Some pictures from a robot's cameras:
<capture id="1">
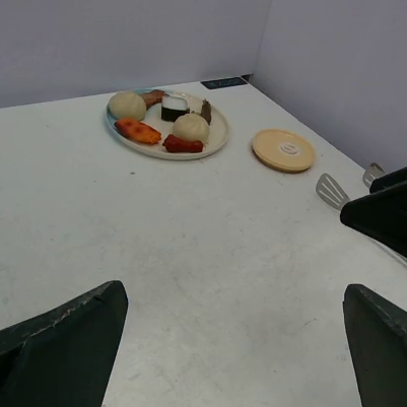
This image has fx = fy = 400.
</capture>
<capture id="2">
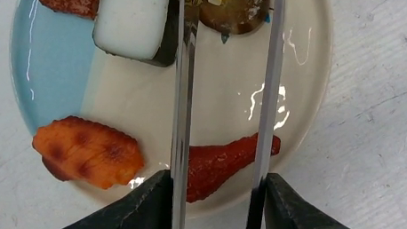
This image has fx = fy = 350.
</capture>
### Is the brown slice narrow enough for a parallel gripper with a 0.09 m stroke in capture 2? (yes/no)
yes

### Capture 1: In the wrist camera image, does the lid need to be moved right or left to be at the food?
left

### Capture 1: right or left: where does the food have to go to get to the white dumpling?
right

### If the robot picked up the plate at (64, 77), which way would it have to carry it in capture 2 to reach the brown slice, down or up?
down

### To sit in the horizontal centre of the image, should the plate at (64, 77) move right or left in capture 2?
right

